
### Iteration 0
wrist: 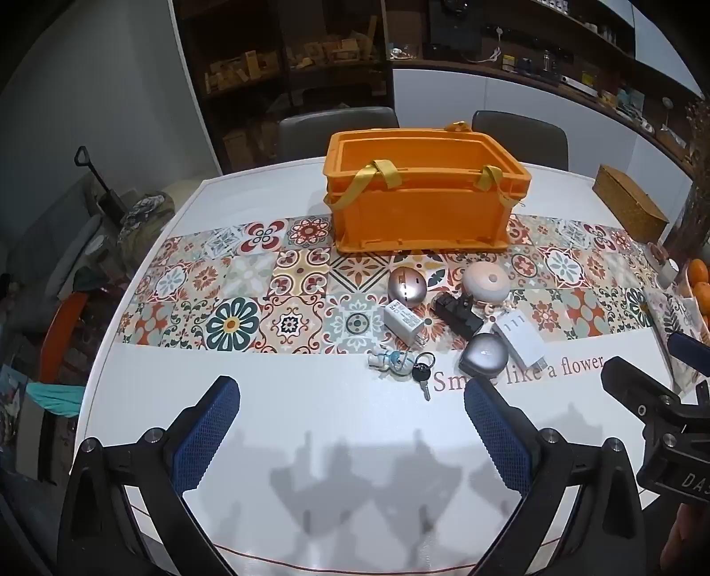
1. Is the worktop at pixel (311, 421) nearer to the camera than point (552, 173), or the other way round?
The worktop at pixel (311, 421).
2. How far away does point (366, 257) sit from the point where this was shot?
16.7 inches.
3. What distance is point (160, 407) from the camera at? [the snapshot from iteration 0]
11.6 inches.

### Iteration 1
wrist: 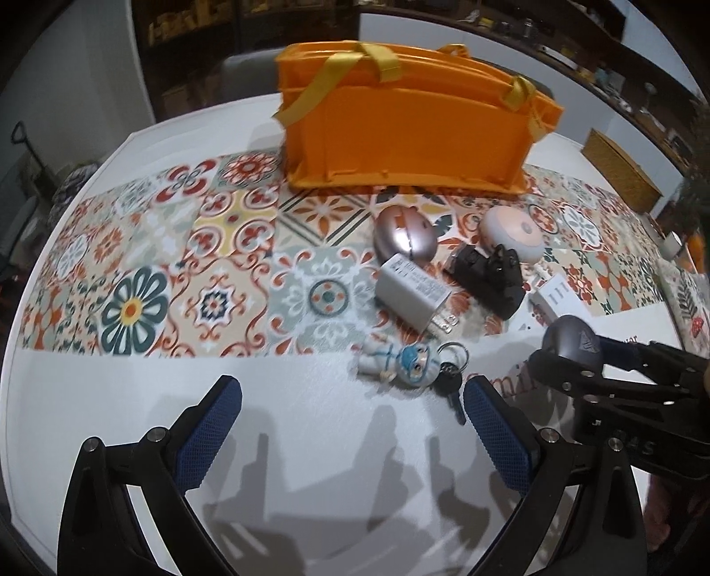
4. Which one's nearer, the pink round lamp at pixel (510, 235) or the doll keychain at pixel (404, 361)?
The doll keychain.
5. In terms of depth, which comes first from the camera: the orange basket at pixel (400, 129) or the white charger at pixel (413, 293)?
The white charger.

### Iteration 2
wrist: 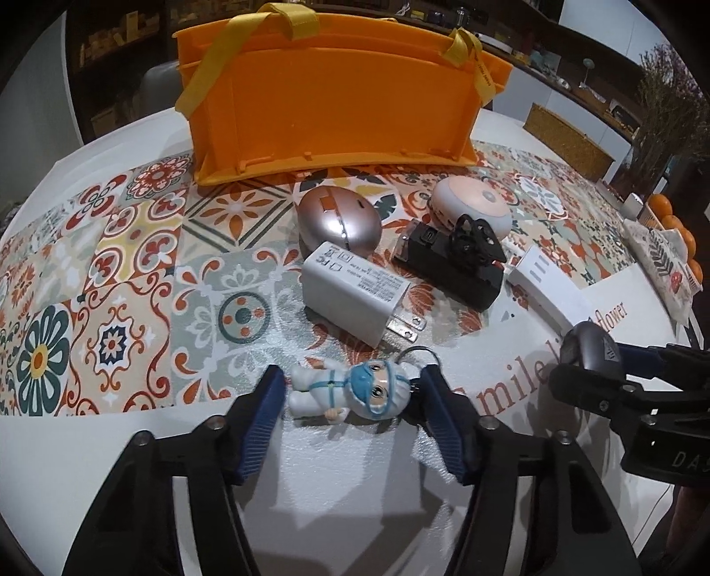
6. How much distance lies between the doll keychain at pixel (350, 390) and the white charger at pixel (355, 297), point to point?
1.5 inches.
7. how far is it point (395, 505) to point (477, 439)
2.3 inches.
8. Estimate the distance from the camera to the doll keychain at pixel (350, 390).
4.1 inches.

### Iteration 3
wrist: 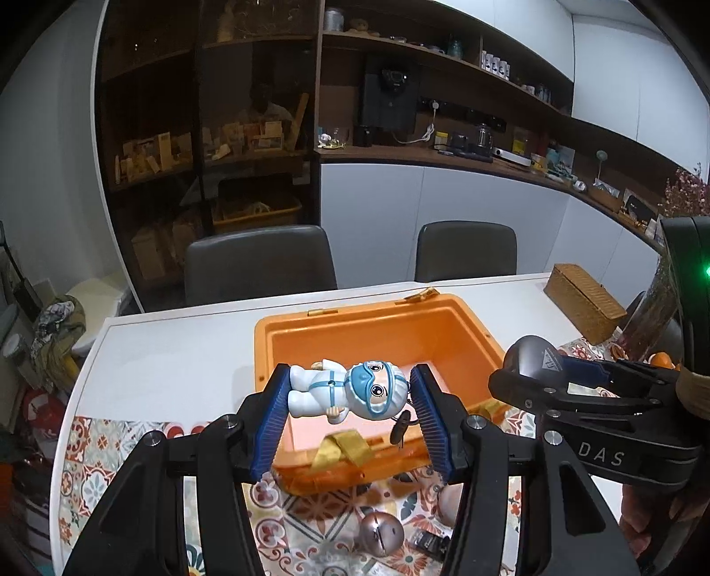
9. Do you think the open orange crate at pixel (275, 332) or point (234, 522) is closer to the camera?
Point (234, 522).
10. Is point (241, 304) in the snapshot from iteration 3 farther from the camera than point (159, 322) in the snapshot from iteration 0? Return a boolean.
True
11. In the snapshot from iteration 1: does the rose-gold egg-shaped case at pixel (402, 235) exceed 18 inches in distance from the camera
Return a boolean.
False

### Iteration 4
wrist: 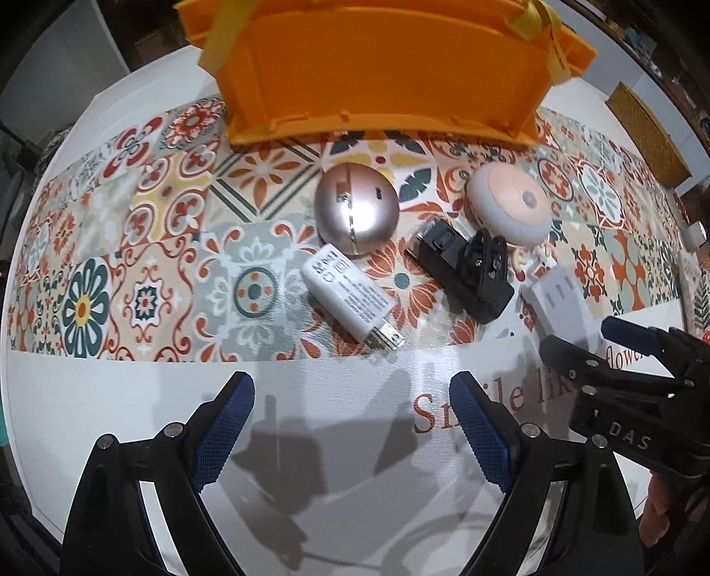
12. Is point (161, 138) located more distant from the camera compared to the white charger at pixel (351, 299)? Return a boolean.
True
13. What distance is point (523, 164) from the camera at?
7.8 inches.
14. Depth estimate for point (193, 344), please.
6.1 inches.
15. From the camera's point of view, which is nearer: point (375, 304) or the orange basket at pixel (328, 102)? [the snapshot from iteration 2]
Point (375, 304).
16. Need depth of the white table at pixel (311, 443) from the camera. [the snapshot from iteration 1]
6.0 inches.
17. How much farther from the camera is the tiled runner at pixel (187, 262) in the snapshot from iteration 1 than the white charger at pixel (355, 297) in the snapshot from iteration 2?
4.0 inches.
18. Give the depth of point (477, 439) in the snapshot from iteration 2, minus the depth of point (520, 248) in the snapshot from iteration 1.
-5.4 inches.
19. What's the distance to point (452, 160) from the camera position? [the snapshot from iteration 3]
39.3 inches.
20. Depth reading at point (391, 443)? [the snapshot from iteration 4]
5.7 inches.
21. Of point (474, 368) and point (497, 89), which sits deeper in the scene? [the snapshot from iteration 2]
Point (497, 89).
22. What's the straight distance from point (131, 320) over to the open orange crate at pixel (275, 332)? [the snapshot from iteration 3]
18.6 inches.
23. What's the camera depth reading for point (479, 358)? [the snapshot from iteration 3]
13.0 inches.
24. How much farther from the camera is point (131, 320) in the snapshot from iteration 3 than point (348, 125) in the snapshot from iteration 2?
12.1 inches.
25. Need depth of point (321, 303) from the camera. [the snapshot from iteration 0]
14.9 inches.
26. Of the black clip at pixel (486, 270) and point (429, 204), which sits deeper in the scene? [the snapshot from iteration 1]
Point (429, 204).
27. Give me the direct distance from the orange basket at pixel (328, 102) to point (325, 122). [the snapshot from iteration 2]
0.8 inches.
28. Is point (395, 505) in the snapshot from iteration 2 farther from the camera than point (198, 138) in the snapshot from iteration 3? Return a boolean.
False
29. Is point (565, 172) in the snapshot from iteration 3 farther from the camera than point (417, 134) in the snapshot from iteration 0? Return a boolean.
True
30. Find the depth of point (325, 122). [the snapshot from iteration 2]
7.4 inches.
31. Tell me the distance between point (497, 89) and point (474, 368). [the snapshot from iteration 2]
10.1 inches.
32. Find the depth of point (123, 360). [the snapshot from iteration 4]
5.8 inches.
